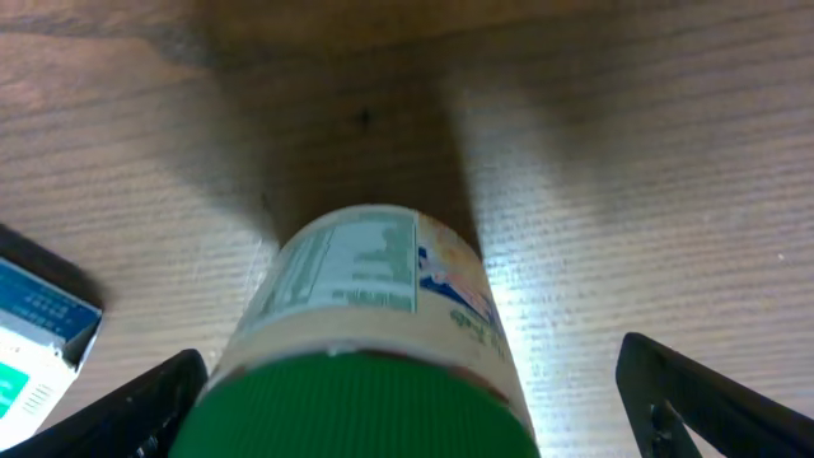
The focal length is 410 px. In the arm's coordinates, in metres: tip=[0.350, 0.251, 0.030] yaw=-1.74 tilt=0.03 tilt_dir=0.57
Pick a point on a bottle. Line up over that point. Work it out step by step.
Bottle: at (370, 319)
Spot straight below the gripper: (406, 286)
Offset right in the picture: about -0.006 m
Offset up in the picture: about 0.027 m (measured parallel to the ground, though from here the point appears below the landing spot)
Picture right, in the arm's axes = (cos(yaw), sin(yaw)) = (cos(-1.74), sin(-1.74)) = (-0.168, -0.986)
Picture up, in the arm's axes = (-sin(yaw), cos(yaw)) = (0.986, -0.168)
Move = offset right * picture right + offset up * picture up = -0.006 * (-0.168, -0.986) + 0.027 * (0.986, -0.168) = (0.028, 0.001) m
New position = tip + move = (0.350, 0.251) + (0.028, 0.001) = (0.378, 0.252) m
Distance to move = sqrt(0.028^2 + 0.001^2) = 0.028 m
Already lined up (within 0.02 m)? 0.028 >= 0.02, so no
